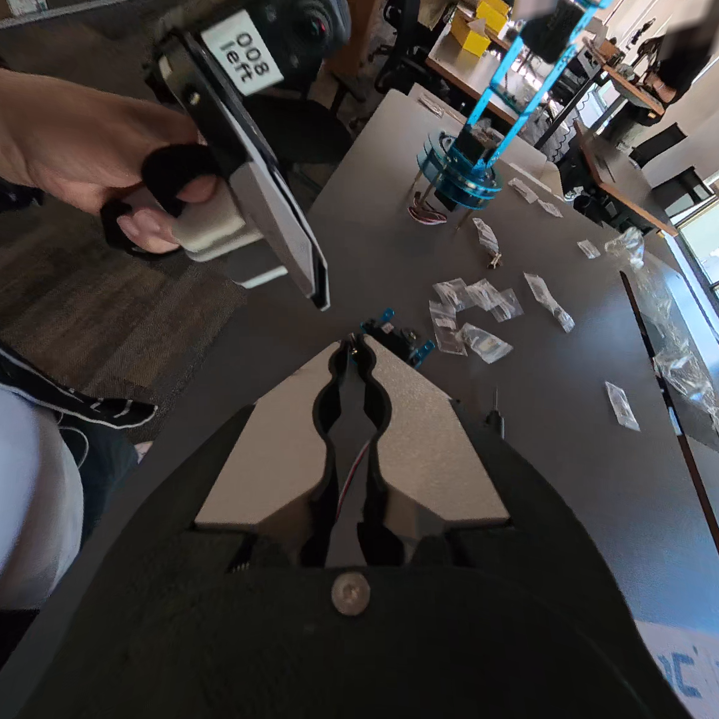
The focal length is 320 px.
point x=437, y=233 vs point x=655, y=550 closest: point x=655, y=550
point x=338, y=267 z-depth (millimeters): 346
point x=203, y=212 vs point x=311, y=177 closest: point x=203, y=212
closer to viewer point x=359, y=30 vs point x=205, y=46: point x=205, y=46
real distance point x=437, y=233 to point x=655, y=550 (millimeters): 441
